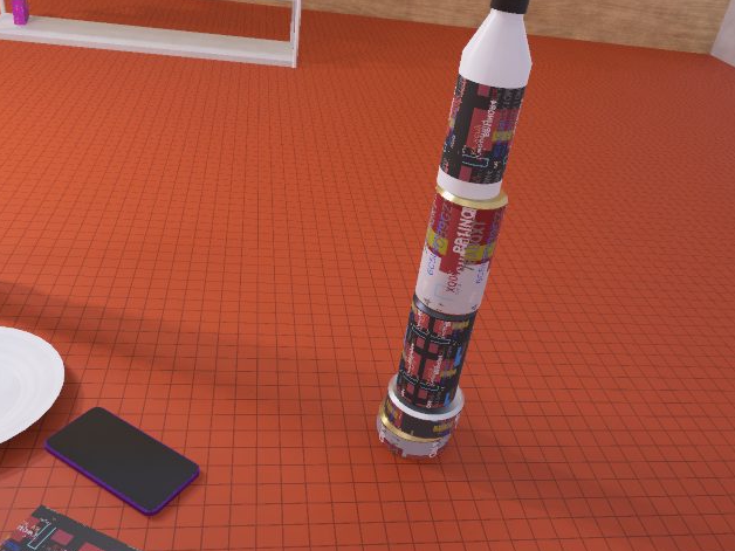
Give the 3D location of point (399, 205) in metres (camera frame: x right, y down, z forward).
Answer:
(0.061, -0.133, 1.303)

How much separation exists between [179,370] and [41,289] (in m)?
0.256

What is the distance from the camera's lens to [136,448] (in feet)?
2.328

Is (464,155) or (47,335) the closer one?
(464,155)

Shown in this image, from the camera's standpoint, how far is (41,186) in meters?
1.179

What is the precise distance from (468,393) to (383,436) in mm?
154

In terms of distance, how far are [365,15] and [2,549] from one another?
8.599 feet

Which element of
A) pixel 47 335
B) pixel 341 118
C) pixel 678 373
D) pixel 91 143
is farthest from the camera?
pixel 341 118

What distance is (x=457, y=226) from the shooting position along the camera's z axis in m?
0.610

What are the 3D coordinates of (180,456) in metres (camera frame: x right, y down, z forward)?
(-0.192, 0.187, 0.708)

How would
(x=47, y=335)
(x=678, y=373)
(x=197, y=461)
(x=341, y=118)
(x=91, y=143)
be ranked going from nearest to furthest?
1. (x=197, y=461)
2. (x=47, y=335)
3. (x=678, y=373)
4. (x=91, y=143)
5. (x=341, y=118)

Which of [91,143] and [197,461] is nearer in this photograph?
[197,461]

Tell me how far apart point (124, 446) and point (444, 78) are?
65.65 inches

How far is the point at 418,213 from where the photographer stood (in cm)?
128.4

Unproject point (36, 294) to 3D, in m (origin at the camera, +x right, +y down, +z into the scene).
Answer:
(-0.443, 0.025, 0.922)

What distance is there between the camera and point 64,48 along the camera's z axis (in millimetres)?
1858

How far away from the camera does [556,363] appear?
944 millimetres

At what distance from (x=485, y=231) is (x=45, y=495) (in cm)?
48.5

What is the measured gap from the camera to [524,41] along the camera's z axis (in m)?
0.549

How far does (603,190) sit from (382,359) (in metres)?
0.838

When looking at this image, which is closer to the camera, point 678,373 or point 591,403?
point 591,403

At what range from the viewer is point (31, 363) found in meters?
0.792

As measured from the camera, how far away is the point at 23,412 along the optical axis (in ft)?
2.385
